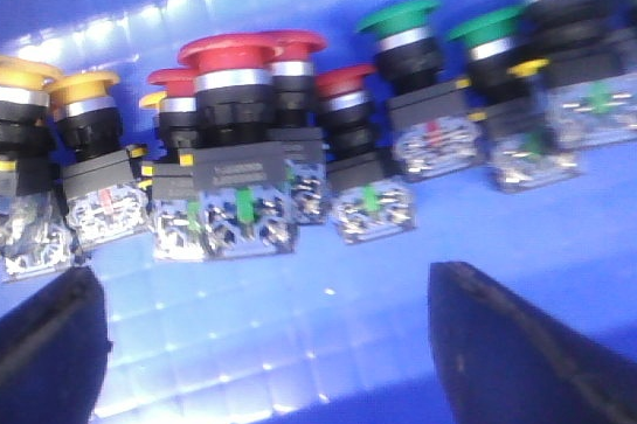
> How much jaw opening does the red button located at (222,51) require?
0.012 m
> How long is the red button located at (222,51) physically?
0.034 m
